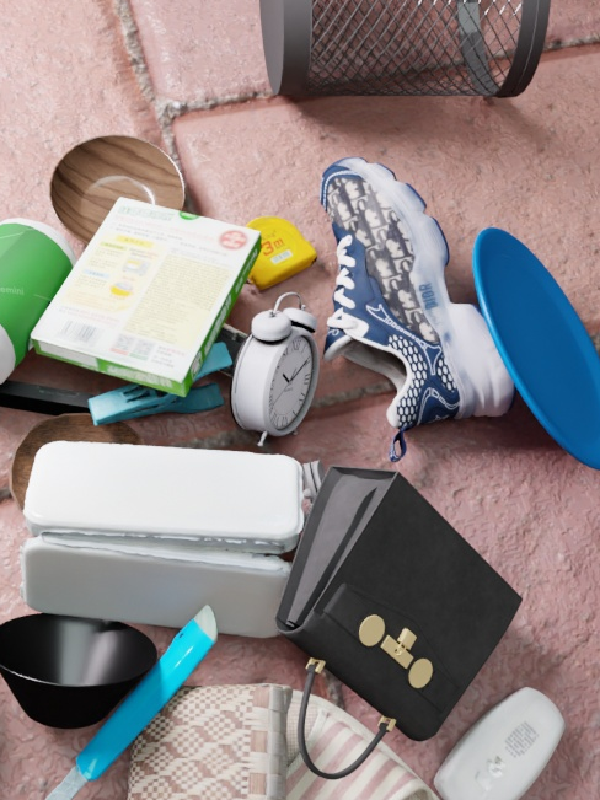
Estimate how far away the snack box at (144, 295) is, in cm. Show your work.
Edges: (190, 213), (105, 374)
Actual size parallel to the image plane ≈ 14.8 cm
Size in pixels = sqrt((190 - 105)^2 + (374 - 213)^2) = 182 px
Focal length ≈ 1130 px
Depth = focal length * actual size / size in pixels = 1130 * 14.8 / 182 = 91.9 cm
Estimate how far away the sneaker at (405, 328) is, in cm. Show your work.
Edges: (335, 161), (461, 419)
Actual size parallel to the image plane ≈ 24.9 cm
Size in pixels = sqrt((461 - 335)^2 + (419 - 161)^2) = 287 px
Depth = focal length * actual size / size in pixels = 1130 * 24.9 / 287 = 98.0 cm
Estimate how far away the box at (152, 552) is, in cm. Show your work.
Edges: (23, 511), (298, 543)
Actual size parallel to the image plane ≈ 21.3 cm
Size in pixels = sqrt((298 - 23)^2 + (543 - 511)^2) = 277 px
Depth = focal length * actual size / size in pixels = 1130 * 21.3 / 277 = 86.9 cm
